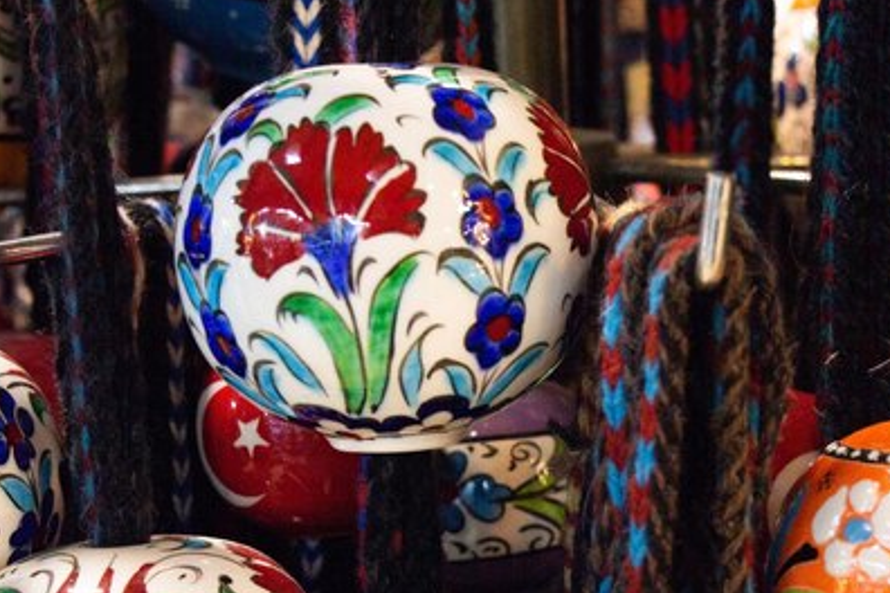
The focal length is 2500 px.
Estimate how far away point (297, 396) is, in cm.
61.0
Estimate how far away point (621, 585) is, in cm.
59.7
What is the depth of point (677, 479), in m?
0.595
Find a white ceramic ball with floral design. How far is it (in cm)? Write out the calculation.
Location: (383, 250)
Edges: (180, 277), (594, 219)
Apparent size = √((594 − 180)² + (277 − 219)²) = 418 px
Real size ≈ 10.0 cm
Depth = focal length × real size / apparent size = 2500 × 10.0 / 418 = 59.8 cm
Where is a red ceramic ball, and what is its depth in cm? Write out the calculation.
Location: (275, 468)
Edges: (198, 409), (353, 526)
Apparent size = √((353 − 198)² + (526 − 409)²) = 194 px
Real size ≈ 5.6 cm
Depth = focal length × real size / apparent size = 2500 × 5.6 / 194 = 72.2 cm
